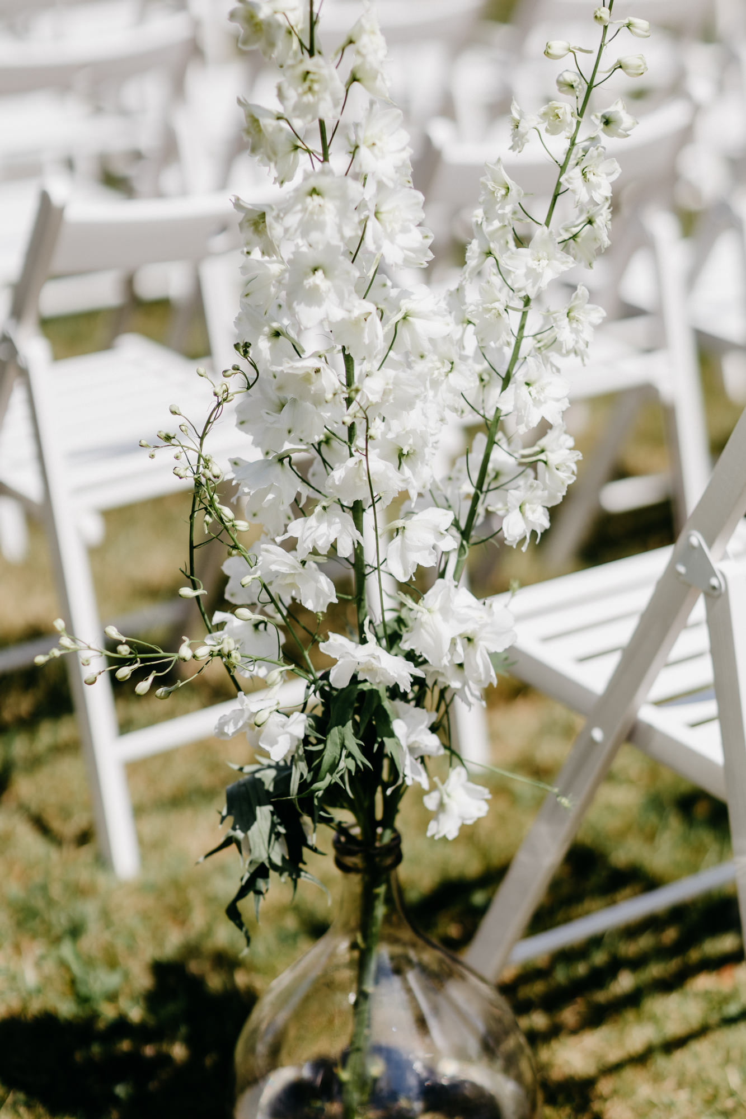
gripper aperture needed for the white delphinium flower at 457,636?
roughly 0.2 feet
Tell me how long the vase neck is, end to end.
roughly 0.2 feet
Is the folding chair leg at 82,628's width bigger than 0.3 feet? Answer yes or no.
no
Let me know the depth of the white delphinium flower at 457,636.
roughly 3.7 feet
